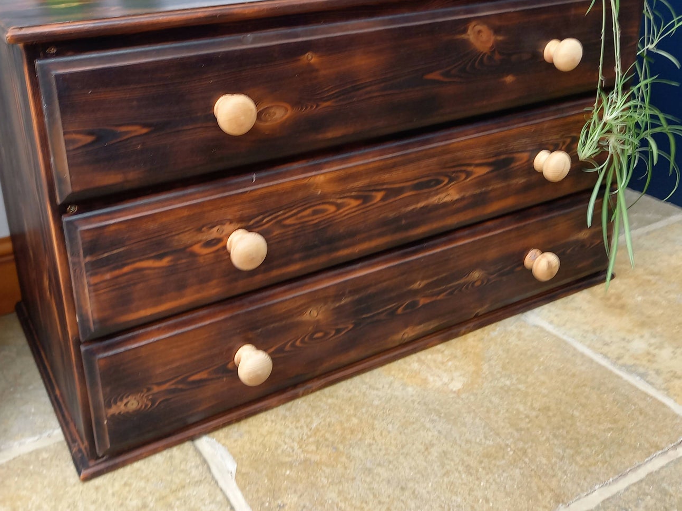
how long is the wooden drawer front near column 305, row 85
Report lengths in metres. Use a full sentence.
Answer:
Physically, the wooden drawer front near column 305, row 85 is about 0.68 meters in length.
